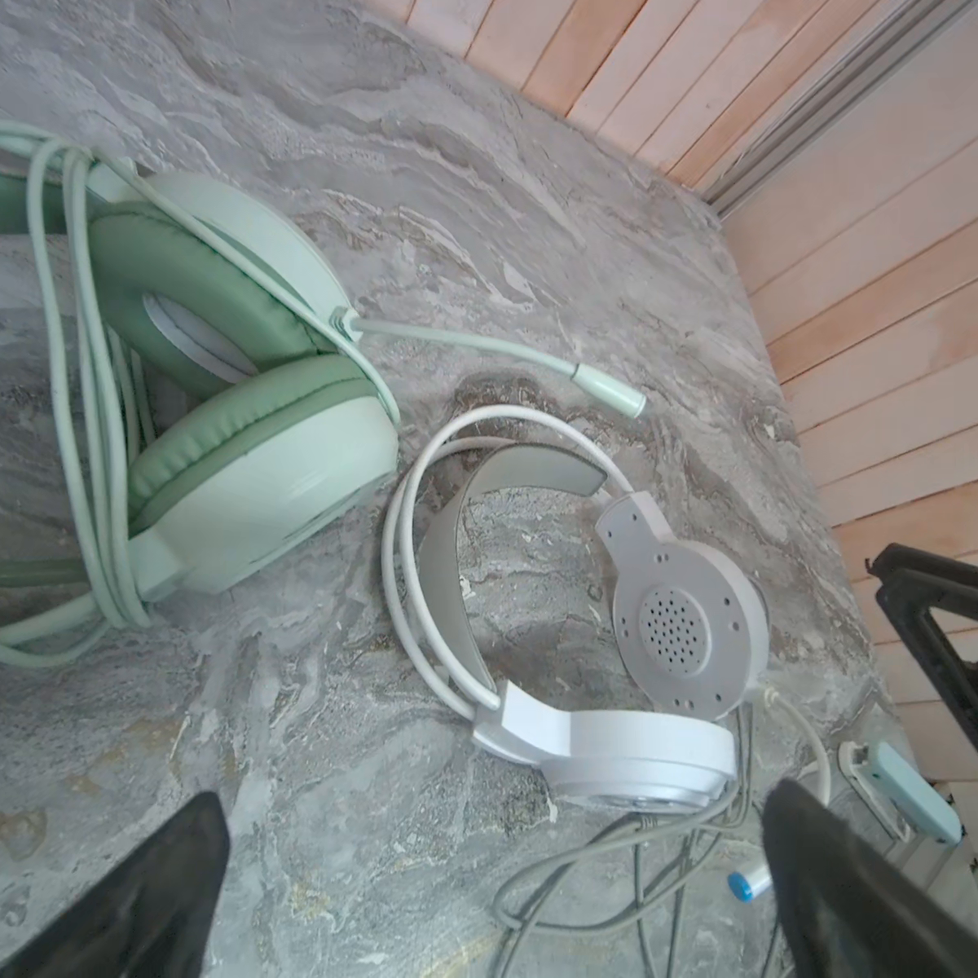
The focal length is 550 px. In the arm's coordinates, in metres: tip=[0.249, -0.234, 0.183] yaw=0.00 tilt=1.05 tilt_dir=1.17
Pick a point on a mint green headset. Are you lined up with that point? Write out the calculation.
Mint green headset: at (209, 293)
Where the gripper would land if lowered straight down: (247, 809)
Gap right in the picture: about -0.061 m
Gap up in the picture: about 0.147 m
Picture right, in the arm's axes = (cos(yaw), sin(yaw)) = (cos(0.00), sin(0.00)) = (1.000, 0.000)
Picture up, in the arm's axes = (-sin(yaw), cos(yaw)) = (0.000, 1.000)
Move = gap right * picture right + gap up * picture up = -0.061 * (1.000, 0.000) + 0.147 * (0.000, 1.000) = (-0.061, 0.147) m
New position = tip + move = (0.249, -0.234) + (-0.061, 0.147) = (0.188, -0.087) m
Length of the move = sqrt((-0.061)^2 + 0.147^2) = 0.159 m
Lined up (within 0.02 m)? 0.159 >= 0.02, so no
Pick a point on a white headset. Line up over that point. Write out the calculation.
White headset: at (692, 633)
Where the gripper would land if lowered straight down: (247, 809)
Gap right in the picture: about 0.212 m
Gap up in the picture: about 0.081 m
Picture right, in the arm's axes = (cos(yaw), sin(yaw)) = (cos(0.00), sin(0.00)) = (1.000, 0.000)
Picture up, in the arm's axes = (-sin(yaw), cos(yaw)) = (0.000, 1.000)
Move = gap right * picture right + gap up * picture up = 0.212 * (1.000, 0.000) + 0.081 * (0.000, 1.000) = (0.212, 0.081) m
New position = tip + move = (0.249, -0.234) + (0.212, 0.081) = (0.461, -0.153) m
Length of the move = sqrt(0.212^2 + 0.081^2) = 0.227 m
Already lined up (within 0.02 m)? 0.227 >= 0.02, so no
